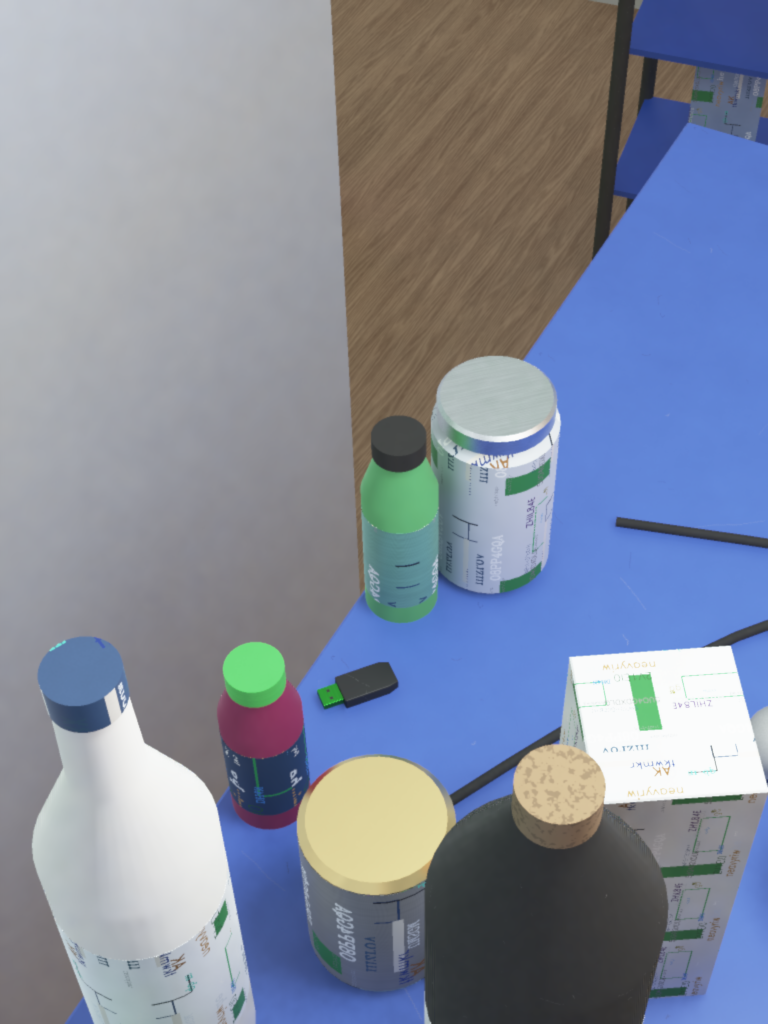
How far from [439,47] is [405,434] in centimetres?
221.7

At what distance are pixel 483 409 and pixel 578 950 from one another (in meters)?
0.389

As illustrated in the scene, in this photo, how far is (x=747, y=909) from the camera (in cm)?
83.0

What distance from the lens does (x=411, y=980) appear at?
2.618ft

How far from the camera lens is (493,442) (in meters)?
0.864

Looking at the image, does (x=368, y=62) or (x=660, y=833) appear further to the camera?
(x=368, y=62)

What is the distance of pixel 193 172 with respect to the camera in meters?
1.273

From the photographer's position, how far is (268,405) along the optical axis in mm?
1557

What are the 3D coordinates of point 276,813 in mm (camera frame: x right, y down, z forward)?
(-57, 160, 853)

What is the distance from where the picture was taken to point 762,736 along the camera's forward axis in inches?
33.65

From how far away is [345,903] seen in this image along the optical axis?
0.735m

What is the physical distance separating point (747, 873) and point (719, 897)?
0.130 m

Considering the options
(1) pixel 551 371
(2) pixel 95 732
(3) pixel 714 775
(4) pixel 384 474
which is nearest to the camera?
(2) pixel 95 732

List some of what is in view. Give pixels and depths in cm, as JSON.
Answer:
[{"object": "bottle", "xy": [134, 859], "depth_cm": 61.9}]

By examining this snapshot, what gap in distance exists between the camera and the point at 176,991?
0.688m

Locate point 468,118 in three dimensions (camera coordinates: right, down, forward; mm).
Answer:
(146, -681, 2785)

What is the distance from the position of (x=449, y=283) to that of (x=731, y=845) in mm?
1890

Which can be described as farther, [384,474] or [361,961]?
[384,474]
